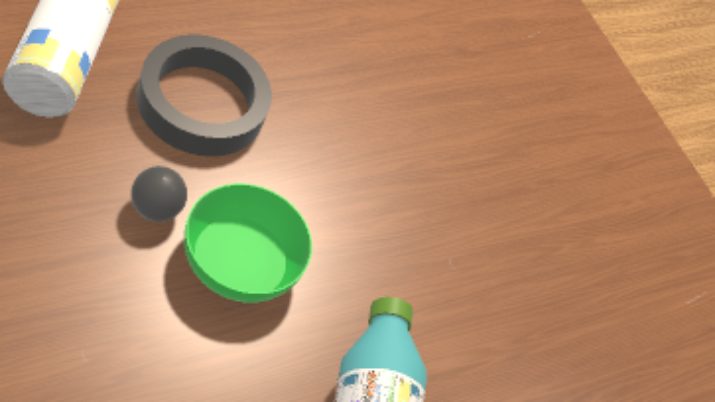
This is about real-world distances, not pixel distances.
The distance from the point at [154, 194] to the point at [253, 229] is 0.08 m.
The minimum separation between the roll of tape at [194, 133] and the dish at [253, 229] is 0.05 m.
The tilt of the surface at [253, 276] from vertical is 90°.
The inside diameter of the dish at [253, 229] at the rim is 0.09 m.
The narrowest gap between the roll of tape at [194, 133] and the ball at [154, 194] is 0.04 m.
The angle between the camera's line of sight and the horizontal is 50°.
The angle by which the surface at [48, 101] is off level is 90°.
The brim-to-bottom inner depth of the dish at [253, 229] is 0.03 m.
